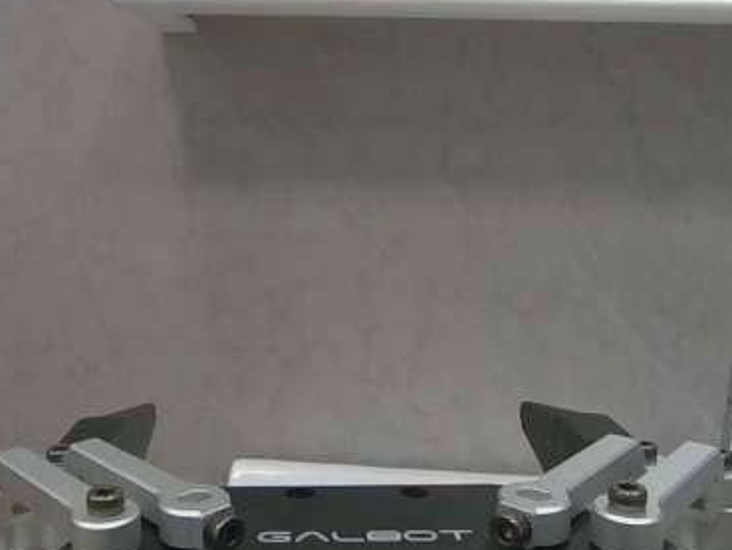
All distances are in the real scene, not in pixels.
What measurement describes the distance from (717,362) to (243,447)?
39.1cm

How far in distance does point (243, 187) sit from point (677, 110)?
1.136 feet

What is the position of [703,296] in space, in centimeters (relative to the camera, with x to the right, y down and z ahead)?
(26.6, 1.7, 64.4)

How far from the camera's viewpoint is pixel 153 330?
25.81 inches

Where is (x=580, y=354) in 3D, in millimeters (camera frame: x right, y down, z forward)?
(172, 64, 653)

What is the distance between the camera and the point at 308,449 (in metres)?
0.671

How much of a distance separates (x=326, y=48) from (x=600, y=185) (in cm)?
24.2

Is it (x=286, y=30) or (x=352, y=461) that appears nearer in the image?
(x=286, y=30)

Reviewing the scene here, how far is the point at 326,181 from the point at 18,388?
0.326 metres

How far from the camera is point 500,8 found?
50.2 centimetres

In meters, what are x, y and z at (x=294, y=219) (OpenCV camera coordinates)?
(-0.060, -0.046, 0.638)

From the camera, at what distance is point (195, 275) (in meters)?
0.647

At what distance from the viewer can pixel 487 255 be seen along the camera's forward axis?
2.101ft

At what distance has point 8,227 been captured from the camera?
0.642m

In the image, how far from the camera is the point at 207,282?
0.648 m

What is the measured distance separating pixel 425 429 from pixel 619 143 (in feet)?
0.914

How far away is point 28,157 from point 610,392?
1.702 ft

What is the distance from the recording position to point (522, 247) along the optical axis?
25.15 inches

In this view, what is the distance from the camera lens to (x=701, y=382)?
0.656 m
